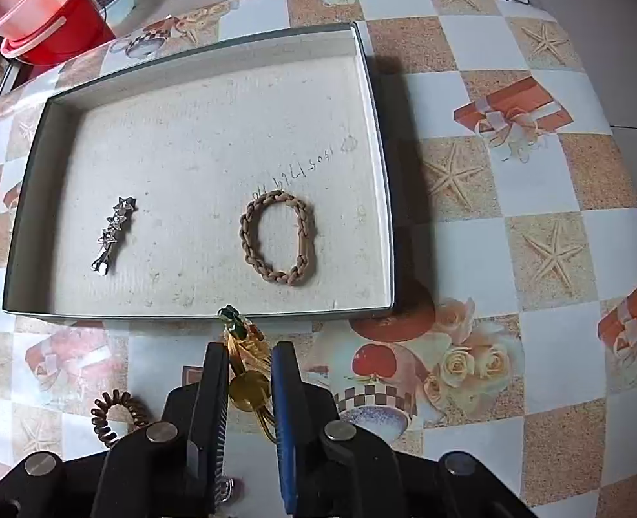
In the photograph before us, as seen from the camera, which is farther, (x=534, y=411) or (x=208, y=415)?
(x=534, y=411)

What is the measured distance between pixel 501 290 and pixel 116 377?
27.1cm

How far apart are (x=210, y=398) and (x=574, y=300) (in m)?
0.243

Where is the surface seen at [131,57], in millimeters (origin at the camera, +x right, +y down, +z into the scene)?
(-179, -204, 328)

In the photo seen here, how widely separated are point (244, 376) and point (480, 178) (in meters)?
0.214

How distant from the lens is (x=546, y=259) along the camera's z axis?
23.5 cm

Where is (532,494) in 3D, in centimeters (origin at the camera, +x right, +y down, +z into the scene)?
(14.5, 14.7, 19.6)

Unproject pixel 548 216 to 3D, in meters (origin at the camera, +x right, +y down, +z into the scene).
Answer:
(0.162, -0.028, 0.243)

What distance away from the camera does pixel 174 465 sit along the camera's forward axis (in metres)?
0.068

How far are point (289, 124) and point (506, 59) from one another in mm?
197

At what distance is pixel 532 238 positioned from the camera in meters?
0.241

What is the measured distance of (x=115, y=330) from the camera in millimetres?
262

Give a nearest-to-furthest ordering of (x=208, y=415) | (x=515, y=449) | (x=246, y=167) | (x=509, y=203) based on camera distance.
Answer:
1. (x=208, y=415)
2. (x=515, y=449)
3. (x=509, y=203)
4. (x=246, y=167)

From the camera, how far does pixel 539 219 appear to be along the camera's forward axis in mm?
243

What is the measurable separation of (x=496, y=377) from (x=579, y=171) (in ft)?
0.532

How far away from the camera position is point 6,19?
681mm

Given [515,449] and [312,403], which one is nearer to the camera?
[312,403]

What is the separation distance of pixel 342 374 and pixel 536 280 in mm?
140

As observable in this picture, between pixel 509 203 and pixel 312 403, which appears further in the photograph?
pixel 509 203

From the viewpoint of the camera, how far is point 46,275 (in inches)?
11.02

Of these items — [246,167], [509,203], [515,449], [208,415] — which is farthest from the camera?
[246,167]

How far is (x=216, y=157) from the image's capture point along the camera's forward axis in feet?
0.924

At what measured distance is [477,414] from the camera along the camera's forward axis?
0.713ft
